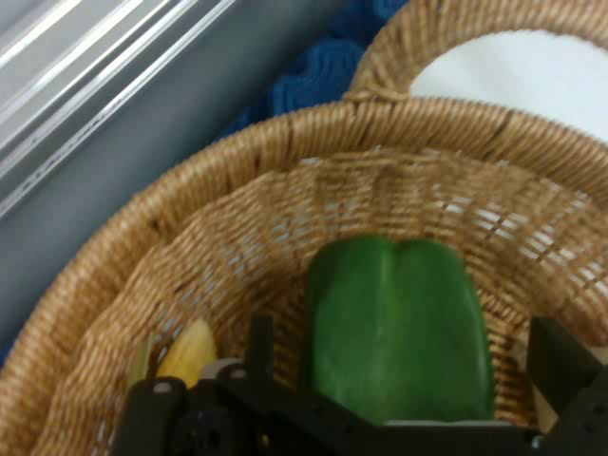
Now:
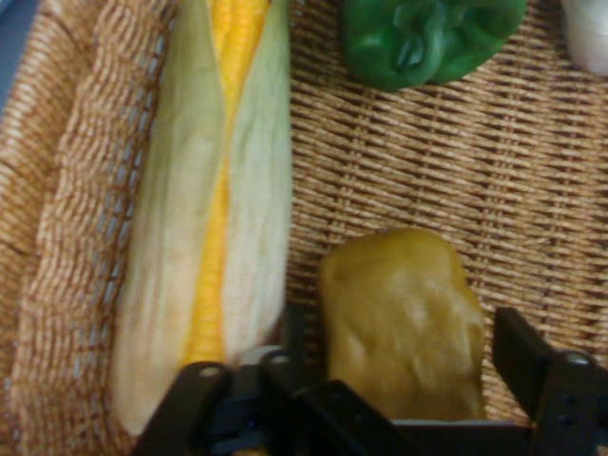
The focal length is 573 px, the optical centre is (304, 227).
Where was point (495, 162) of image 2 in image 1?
out of view
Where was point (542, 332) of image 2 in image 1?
out of view
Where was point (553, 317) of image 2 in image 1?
out of view
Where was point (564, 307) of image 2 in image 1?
out of view
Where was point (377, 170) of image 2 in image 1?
out of view
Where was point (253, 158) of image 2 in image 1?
out of view
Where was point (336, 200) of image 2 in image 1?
out of view
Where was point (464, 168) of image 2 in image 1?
out of view
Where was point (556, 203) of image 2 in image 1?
out of view
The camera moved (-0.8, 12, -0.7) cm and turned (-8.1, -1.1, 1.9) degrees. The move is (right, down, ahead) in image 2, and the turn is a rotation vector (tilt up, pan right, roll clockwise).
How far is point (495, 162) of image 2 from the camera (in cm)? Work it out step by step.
Match in image 1: out of view, so can't triangulate
Depth by eye: about 24.0 cm
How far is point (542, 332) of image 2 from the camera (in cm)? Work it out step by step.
Match in image 1: out of view, so can't triangulate
Depth by eye: about 22.8 cm
